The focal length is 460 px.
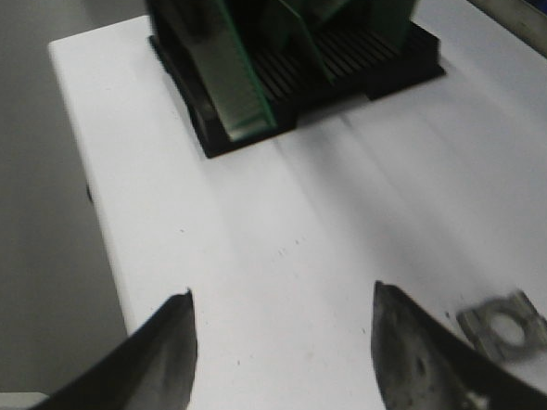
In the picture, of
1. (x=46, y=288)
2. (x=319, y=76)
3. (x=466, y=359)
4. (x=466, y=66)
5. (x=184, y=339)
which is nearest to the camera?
(x=466, y=359)

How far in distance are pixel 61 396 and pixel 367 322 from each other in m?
0.284

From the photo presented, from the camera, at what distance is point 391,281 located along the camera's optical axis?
35.0cm

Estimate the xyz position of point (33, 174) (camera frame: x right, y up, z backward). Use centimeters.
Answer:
(-76.7, 9.7, -147.7)

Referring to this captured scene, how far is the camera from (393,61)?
451 mm

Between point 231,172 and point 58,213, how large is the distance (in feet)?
3.776

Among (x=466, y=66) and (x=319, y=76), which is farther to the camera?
(x=466, y=66)

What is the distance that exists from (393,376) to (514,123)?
417 mm

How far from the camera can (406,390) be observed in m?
0.092

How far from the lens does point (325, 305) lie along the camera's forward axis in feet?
1.114

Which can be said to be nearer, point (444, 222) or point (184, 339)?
point (184, 339)

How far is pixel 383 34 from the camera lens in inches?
18.62

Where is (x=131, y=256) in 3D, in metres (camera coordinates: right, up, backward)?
(-0.114, -0.041, -0.368)

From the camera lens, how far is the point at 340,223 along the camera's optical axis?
38.2 centimetres

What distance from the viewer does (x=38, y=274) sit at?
4.192ft

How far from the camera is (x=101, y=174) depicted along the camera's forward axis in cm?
41.9

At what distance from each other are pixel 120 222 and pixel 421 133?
28.8cm

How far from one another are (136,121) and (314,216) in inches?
8.21

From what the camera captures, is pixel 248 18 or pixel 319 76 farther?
pixel 248 18

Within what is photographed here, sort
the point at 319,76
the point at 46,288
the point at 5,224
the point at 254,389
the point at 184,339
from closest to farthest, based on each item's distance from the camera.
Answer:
the point at 184,339
the point at 254,389
the point at 319,76
the point at 46,288
the point at 5,224

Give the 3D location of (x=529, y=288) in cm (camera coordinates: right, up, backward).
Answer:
(19.1, -6.2, -34.4)

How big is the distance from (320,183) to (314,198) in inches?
0.69

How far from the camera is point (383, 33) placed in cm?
47.3
